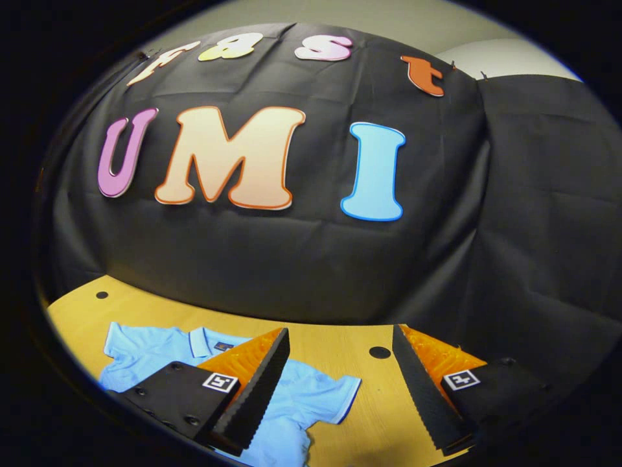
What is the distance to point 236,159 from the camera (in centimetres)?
44.6

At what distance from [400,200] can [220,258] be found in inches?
19.54

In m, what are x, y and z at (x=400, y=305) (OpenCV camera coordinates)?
(0.278, 0.261, 0.579)

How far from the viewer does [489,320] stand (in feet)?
1.466

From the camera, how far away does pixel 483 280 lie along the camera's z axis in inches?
20.28

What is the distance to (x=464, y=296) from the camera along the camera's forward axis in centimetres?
57.9

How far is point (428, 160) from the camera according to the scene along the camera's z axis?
0.513 meters

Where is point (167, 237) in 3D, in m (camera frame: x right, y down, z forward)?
(-0.392, 0.009, 0.461)

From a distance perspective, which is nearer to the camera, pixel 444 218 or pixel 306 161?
pixel 306 161

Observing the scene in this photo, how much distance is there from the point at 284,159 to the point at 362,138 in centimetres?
21.2

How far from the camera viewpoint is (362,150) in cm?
48.3

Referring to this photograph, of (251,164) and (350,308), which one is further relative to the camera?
(350,308)

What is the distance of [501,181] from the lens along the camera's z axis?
494mm

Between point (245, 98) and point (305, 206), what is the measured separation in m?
0.386

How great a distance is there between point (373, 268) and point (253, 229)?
1.072ft

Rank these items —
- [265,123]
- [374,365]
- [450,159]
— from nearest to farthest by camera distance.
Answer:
1. [374,365]
2. [265,123]
3. [450,159]

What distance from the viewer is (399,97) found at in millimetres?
485
